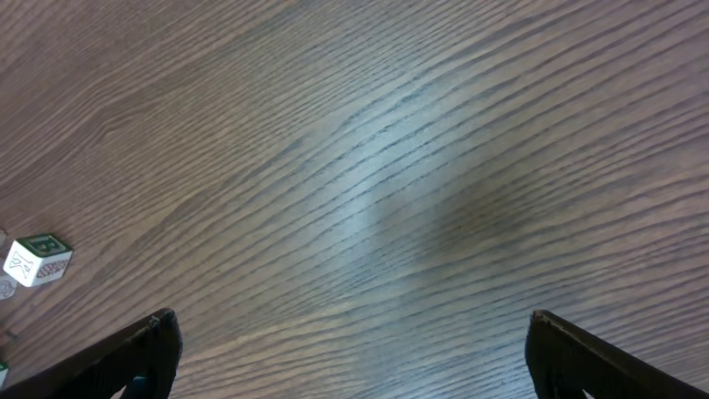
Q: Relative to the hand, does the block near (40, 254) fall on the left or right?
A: The block near (40, 254)? left.
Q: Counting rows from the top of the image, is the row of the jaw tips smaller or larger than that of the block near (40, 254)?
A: The row number is larger for the jaw tips.
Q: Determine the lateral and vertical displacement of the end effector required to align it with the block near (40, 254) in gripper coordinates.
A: Go 258 millimetres left and 93 millimetres down.
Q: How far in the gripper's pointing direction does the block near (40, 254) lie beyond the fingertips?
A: Around 174 millimetres forward.
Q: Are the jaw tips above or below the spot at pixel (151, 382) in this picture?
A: In the picture, the jaw tips are above the spot at pixel (151, 382).
